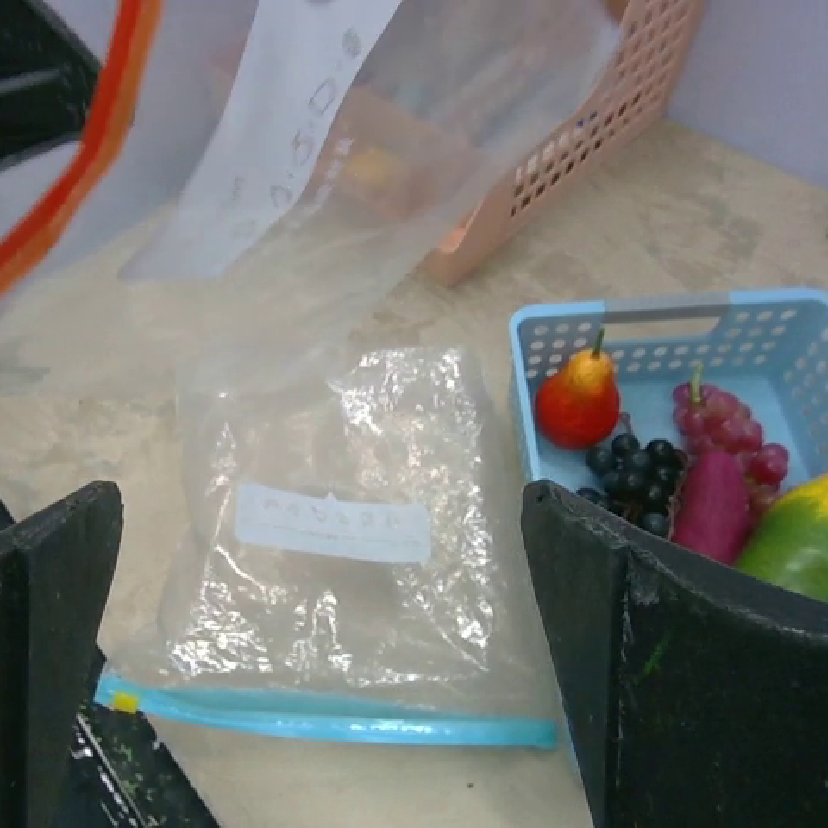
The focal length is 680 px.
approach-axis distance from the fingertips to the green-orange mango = 84 millimeters
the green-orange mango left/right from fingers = 252 millimeters to the right
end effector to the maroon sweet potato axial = 127 millimeters
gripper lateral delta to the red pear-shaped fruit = 167 millimeters to the right
